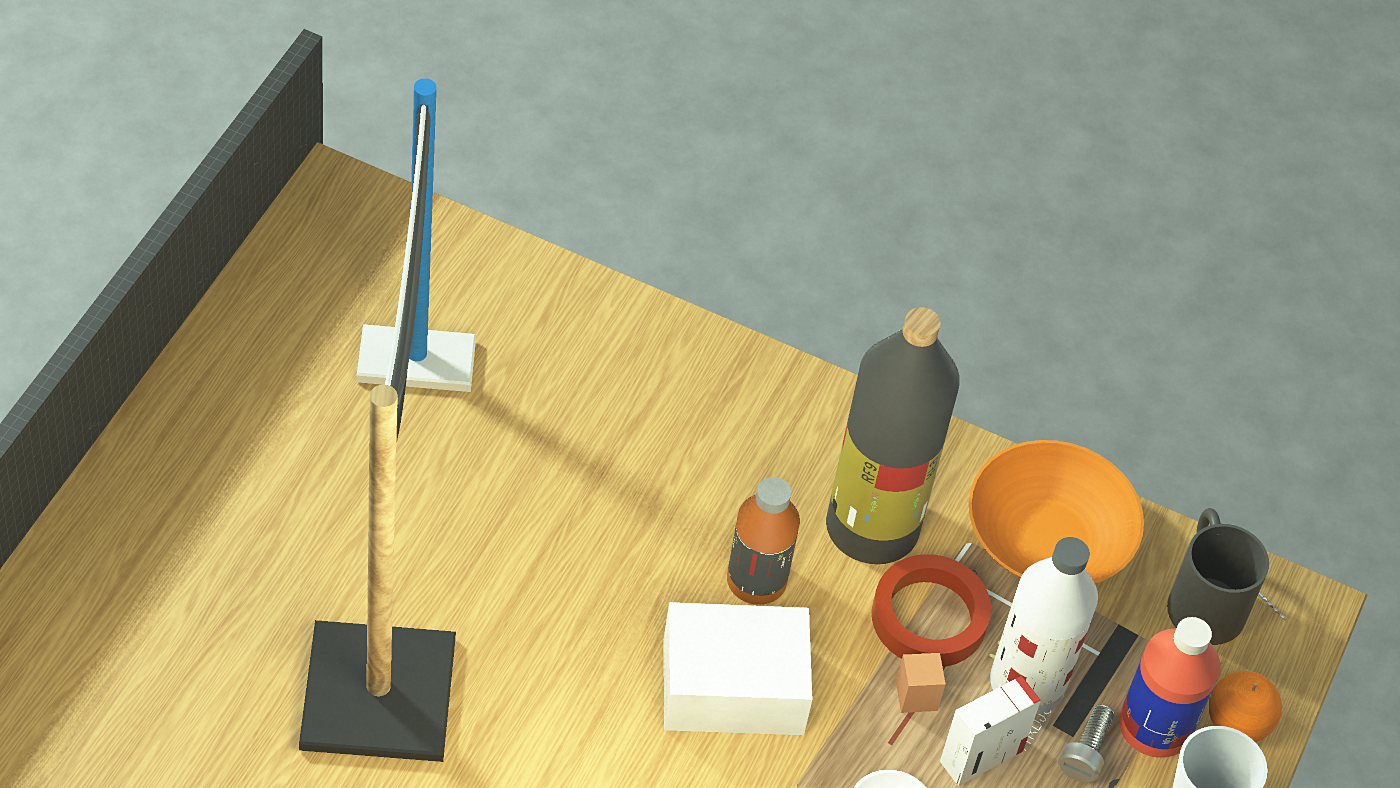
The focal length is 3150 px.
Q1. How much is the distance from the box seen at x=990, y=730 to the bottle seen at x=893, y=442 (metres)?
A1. Roughly 0.26 m.

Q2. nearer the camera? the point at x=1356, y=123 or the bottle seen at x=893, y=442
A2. The bottle seen at x=893, y=442.

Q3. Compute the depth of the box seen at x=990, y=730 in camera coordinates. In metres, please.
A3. Roughly 2.70 m.

